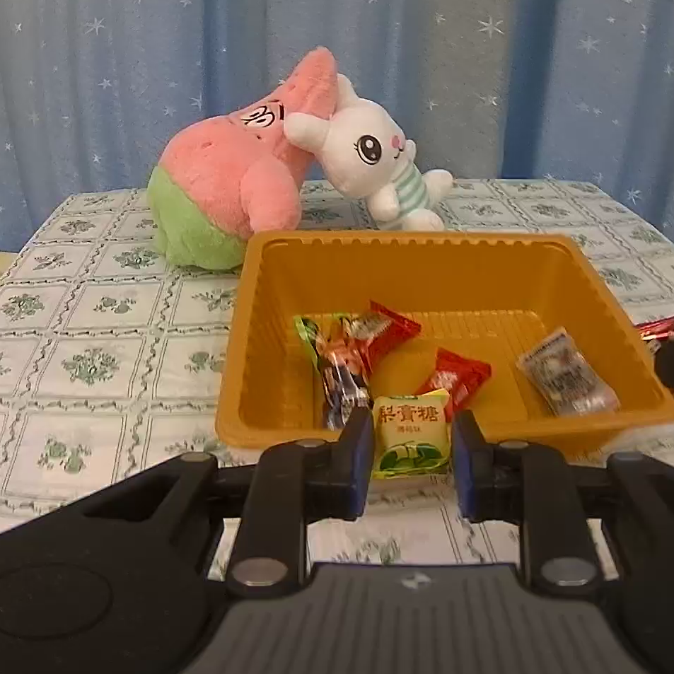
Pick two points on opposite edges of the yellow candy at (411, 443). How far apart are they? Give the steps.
True size: about 2.3 cm
Opposite edges: (411, 395), (412, 475)
Size in pixels = sqrt((412 - 411)^2 + (475 - 395)^2) = 80 px
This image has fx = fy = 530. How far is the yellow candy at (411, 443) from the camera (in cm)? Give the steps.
Distance = focal length * true size / size in pixels = 530 * 2.3 / 80 = 15.2 cm
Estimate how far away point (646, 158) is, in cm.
83.6
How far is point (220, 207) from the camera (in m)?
0.42
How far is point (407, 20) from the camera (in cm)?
70.9
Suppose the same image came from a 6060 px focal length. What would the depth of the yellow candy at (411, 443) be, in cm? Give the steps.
Distance = focal length * true size / size in pixels = 6060 * 2.3 / 80 = 174.2 cm
